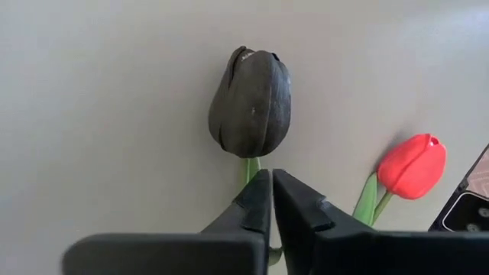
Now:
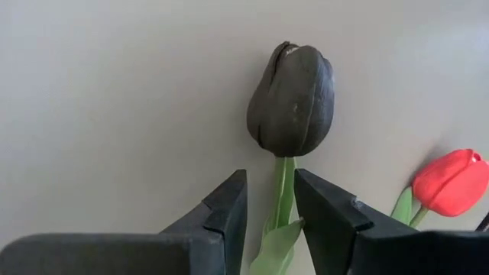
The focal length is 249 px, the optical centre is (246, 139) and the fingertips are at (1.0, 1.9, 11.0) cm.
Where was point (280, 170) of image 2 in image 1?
[244, 170]
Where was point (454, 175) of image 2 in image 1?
[414, 159]
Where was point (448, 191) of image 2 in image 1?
[409, 175]
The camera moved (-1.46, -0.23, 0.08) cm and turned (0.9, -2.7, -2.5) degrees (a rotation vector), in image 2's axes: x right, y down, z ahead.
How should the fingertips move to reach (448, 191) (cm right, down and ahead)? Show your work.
Same point in image 1: (409, 175)
Lens distortion: small
Corrected for the turn = (409, 175) rotated by (-0.9, 2.7, 2.5) degrees = (425, 188)
Disparity in x = 425 − 448 = -23 px
Pixels from centre = 425 − 246 = 179 px
Depth = (focal length × move right − pixels from centre × move ahead) ÷ disparity = (249 × (-1.46) − 179 × 0.08) ÷ (-23) = (-363.54 − 14.32) ÷ (-23) = -377.86 ÷ (-23) = 16.4 cm
Right of the camera ≈ 13.6 cm
Down from the camera ≈ 3.4 cm
From the fingertips = (right, down, depth) − fingertips = (13.6, 3.4, 16.4) − (1.0, 1.9, 11.0) = (12.6, 1.5, 5.4) cm
Would closing now pinch that exact spot? no
